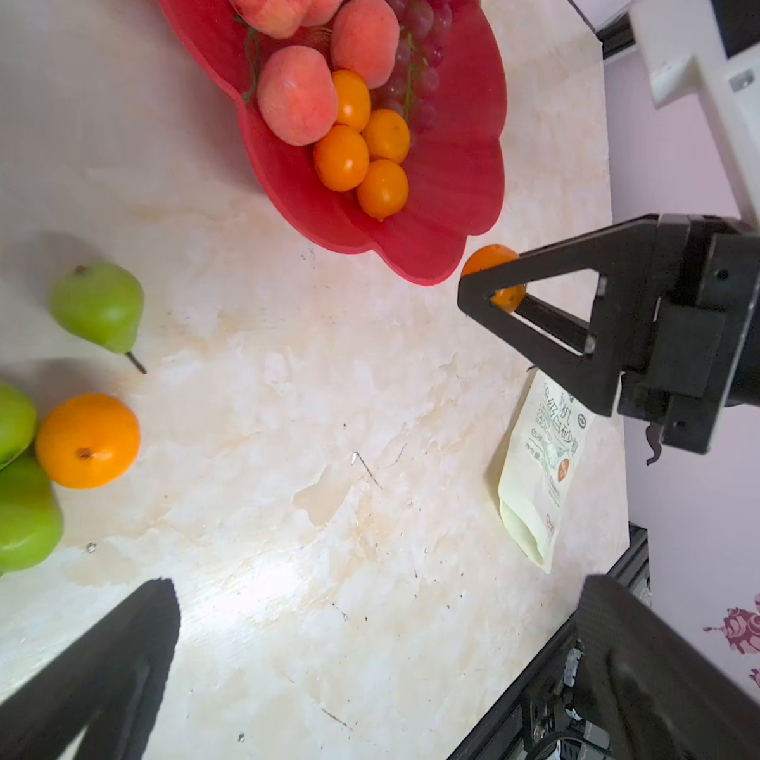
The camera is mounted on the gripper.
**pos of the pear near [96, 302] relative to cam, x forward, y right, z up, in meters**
(0.155, -0.102, 0.021)

